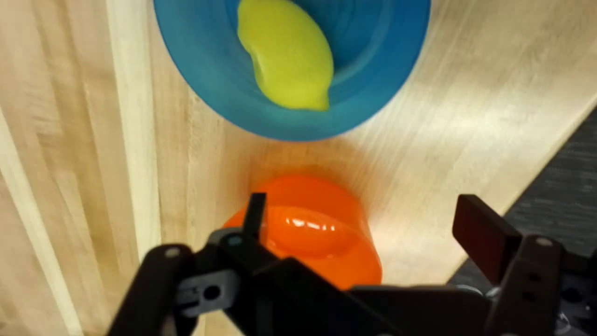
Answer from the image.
For this image, determine the depth of the blue bowl at pixel (383, 65). (in inches) Round it. The z-distance from the camera to the blue bowl at pixel (383, 65) is 7 inches.
Give me the range from the camera to the lemon at pixel (289, 56). (in inches) Round it. The lemon at pixel (289, 56) appears at a camera distance of 6 inches.
Need depth of the counter at pixel (466, 117) from the camera. (in inches) Round it. The distance from the camera to the counter at pixel (466, 117) is 8 inches.
Judging by depth only, is the spot at pixel (325, 23) nearer to the viewer than the orange bowl at pixel (322, 238)? True or false? True.
Say whether the spot at pixel (70, 255) sits closer to the lens than the spot at pixel (420, 100) does. True or false? False.
What's farther from the viewpoint: the spot at pixel (503, 284) or the spot at pixel (517, 182)? Of the spot at pixel (503, 284) and the spot at pixel (517, 182), the more distant from the viewpoint is the spot at pixel (517, 182).
camera to the spot at pixel (267, 186) distance pls
(in inches) Round it. Relative to the camera, the spot at pixel (267, 186) sits at a depth of 10 inches.
Can you measure the spot at pixel (347, 185) to the lemon at pixel (289, 56), in inches? Round it. The spot at pixel (347, 185) and the lemon at pixel (289, 56) are 5 inches apart.
